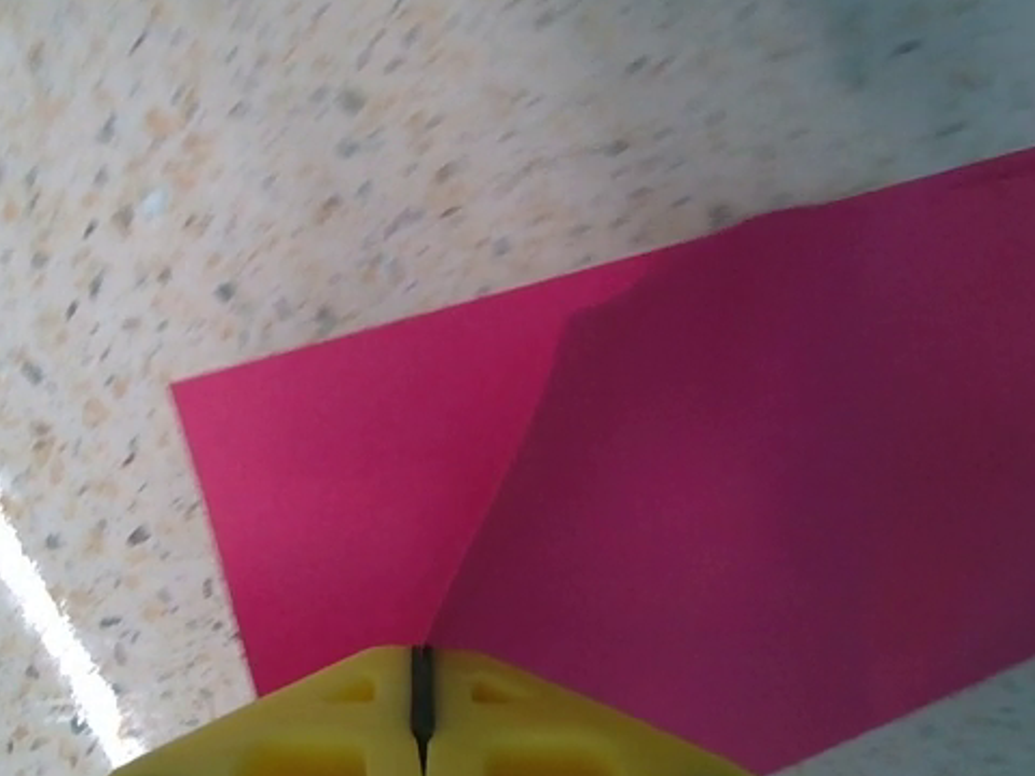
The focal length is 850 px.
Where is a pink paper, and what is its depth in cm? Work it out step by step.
Location: (794, 503)
Opposite edges: (633, 259), (777, 765)
Span in pixels = sqrt((777 - 633)**2 + (765 - 259)**2) = 526 px
Actual span ~ 10.3 cm
Depth = focal length * actual span / span in pixels = 850 * 10.3 / 526 = 16.6 cm
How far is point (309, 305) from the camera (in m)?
0.15
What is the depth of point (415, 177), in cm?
14.9
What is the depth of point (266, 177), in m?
0.15
